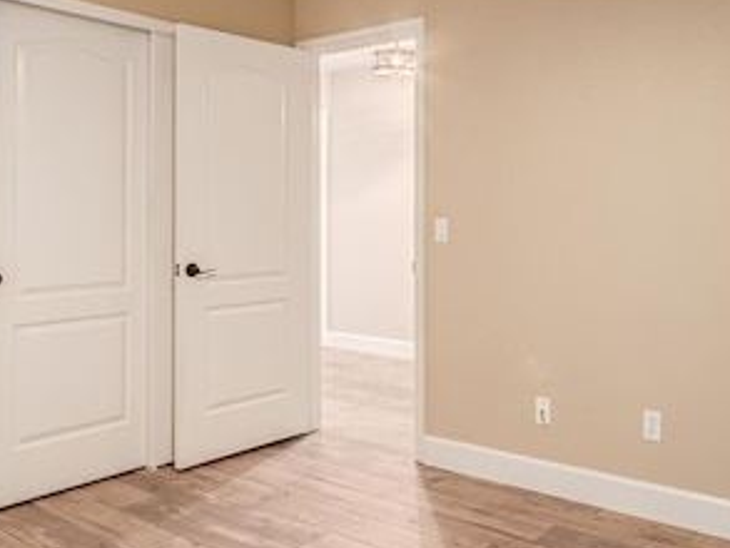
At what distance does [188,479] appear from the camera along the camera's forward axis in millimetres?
3658

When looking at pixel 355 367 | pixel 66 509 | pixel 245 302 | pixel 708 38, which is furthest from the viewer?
pixel 355 367

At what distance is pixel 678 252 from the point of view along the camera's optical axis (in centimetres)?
283

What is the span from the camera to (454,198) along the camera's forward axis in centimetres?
358

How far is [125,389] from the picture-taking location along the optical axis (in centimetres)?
373

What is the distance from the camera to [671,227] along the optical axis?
2.84 m

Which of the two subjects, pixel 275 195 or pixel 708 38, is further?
pixel 275 195

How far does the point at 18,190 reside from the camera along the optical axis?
3.30 meters

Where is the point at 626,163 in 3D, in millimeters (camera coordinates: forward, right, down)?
(2950, 1110, -470)

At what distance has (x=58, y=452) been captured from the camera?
3522mm

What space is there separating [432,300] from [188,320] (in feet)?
3.92

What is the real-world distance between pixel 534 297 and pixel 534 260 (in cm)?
17

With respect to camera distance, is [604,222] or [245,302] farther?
[245,302]

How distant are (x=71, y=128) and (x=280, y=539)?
1.99 meters

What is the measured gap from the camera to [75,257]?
3502 mm

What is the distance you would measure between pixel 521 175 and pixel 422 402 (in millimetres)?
1265

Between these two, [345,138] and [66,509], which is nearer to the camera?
[66,509]

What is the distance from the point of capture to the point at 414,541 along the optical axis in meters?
2.88

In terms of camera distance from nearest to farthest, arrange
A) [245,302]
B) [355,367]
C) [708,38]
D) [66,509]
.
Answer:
[708,38]
[66,509]
[245,302]
[355,367]

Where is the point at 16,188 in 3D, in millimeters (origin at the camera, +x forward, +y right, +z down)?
(3295, -1444, -378)

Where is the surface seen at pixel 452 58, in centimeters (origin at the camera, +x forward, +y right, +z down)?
(351, 44, -107)

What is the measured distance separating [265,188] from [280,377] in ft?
3.39

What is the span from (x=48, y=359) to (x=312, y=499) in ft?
4.30
